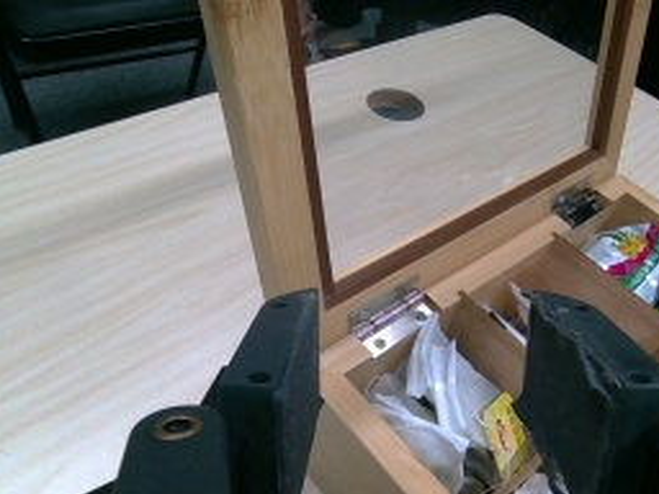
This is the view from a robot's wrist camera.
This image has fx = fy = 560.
the hinge at (395, 315) grip opening (centimeters): 2.0
depth to the yellow tag at (508, 441) (centimeters): 21.9
straight-line distance the lid at (413, 142) to the yellow tag at (508, 441) (centimeters): 12.2
